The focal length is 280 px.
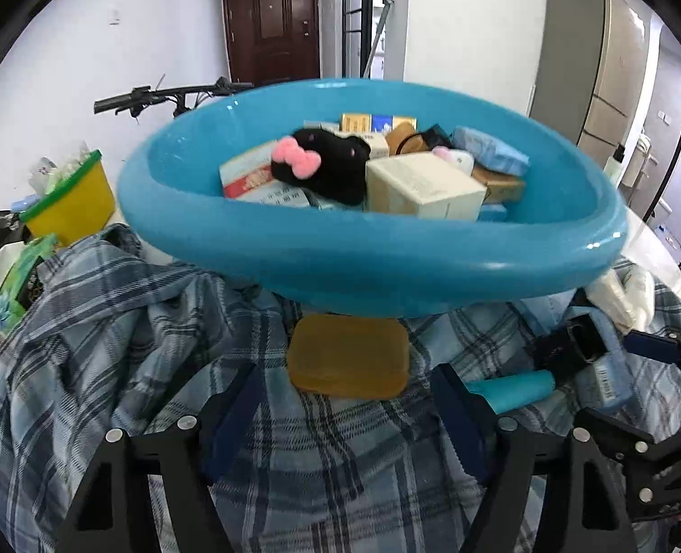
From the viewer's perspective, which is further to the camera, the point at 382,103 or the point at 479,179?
the point at 382,103

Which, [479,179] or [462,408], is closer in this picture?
[462,408]

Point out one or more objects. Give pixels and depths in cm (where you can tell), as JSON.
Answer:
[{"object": "pink bow", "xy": [305, 165], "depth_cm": 16.5}, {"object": "amber soap bar", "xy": [349, 356], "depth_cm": 13.0}, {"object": "blue plastic basin", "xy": [374, 268], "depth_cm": 5.6}, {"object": "yellow container", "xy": [71, 205]}]

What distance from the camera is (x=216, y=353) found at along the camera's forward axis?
0.129m

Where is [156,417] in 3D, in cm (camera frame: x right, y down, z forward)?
(-9.0, 6.6, 10.0)

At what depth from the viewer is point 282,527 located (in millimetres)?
76

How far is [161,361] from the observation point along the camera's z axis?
0.373 ft

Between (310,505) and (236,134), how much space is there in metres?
0.288

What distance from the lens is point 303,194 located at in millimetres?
184

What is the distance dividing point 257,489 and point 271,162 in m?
0.184

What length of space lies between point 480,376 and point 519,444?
0.087 metres

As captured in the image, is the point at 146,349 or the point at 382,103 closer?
the point at 146,349

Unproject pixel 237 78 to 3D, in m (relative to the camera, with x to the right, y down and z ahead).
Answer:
(-1.394, -2.705, 2.875)

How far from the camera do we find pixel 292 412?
0.115m

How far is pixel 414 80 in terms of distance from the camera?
1.159m

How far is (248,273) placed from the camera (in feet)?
0.207

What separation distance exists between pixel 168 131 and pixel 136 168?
0.084m

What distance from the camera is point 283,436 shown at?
108mm
